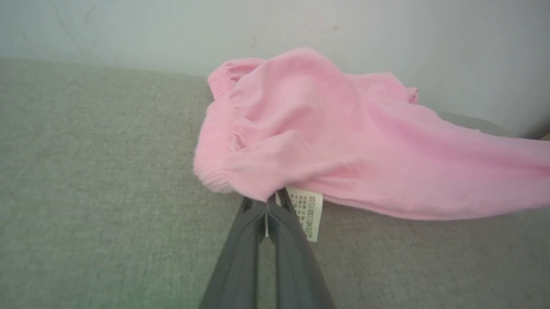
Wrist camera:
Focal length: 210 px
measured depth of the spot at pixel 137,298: 8.5 cm
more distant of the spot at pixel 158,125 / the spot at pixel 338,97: the spot at pixel 338,97
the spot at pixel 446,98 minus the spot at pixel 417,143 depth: 32.9 cm
